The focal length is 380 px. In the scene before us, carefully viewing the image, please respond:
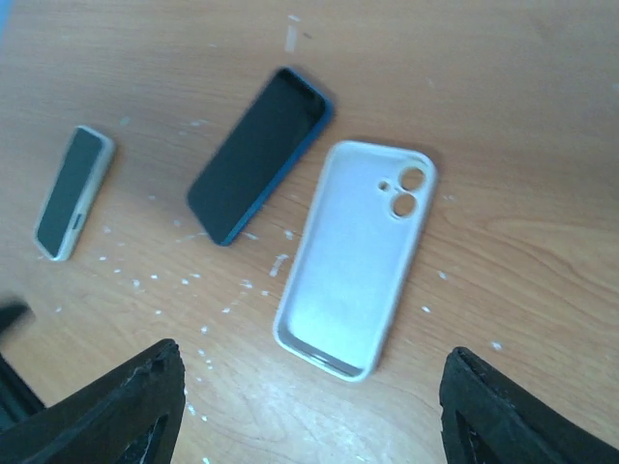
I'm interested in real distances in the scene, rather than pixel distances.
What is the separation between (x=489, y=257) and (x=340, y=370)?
4.62 inches

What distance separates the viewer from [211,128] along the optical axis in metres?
0.35

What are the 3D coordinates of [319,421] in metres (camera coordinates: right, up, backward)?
(0.007, -0.130, -0.254)

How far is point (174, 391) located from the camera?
8.7cm

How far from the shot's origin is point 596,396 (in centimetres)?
18.6

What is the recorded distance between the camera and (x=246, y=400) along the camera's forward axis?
0.936 feet

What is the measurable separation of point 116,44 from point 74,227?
0.22 m

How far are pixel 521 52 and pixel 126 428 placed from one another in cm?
26.9

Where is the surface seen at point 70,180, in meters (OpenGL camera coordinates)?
(-0.274, 0.057, -0.430)

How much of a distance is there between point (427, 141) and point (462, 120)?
24mm

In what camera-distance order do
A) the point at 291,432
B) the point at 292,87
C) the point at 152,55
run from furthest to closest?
the point at 152,55 > the point at 292,87 > the point at 291,432

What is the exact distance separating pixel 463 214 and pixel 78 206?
395 mm

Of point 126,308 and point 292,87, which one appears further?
point 126,308

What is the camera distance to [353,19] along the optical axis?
0.29m

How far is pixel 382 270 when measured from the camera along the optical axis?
0.25 metres

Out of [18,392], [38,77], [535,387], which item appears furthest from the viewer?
[38,77]

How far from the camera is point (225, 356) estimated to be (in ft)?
0.98

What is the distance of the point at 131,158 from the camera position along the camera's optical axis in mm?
401

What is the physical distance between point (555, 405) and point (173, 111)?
38.4cm

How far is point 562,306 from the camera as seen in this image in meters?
0.20

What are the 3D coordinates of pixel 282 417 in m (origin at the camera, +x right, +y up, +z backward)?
(-0.019, -0.133, -0.268)

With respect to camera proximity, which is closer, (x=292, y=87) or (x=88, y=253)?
(x=292, y=87)

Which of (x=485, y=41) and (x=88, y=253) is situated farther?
(x=88, y=253)
